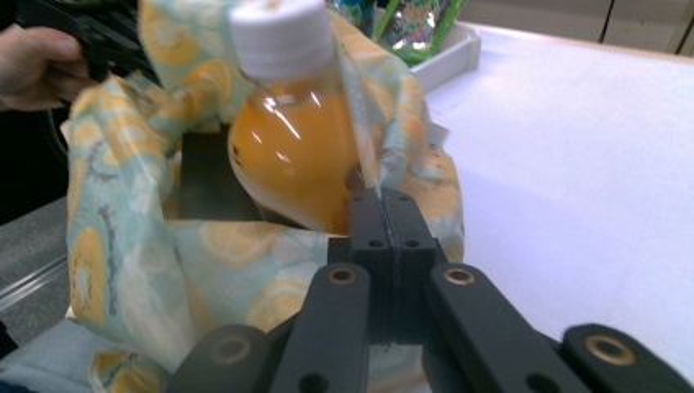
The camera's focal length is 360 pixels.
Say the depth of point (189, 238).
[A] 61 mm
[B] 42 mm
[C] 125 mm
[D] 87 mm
[C] 125 mm

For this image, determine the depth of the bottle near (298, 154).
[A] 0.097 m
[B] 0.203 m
[A] 0.097 m

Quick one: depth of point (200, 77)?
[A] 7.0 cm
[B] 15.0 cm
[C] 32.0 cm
[B] 15.0 cm

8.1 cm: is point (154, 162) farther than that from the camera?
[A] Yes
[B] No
[A] Yes

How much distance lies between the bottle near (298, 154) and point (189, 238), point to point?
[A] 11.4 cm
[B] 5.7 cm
[B] 5.7 cm

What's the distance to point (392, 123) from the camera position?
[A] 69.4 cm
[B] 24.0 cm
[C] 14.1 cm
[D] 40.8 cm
[C] 14.1 cm

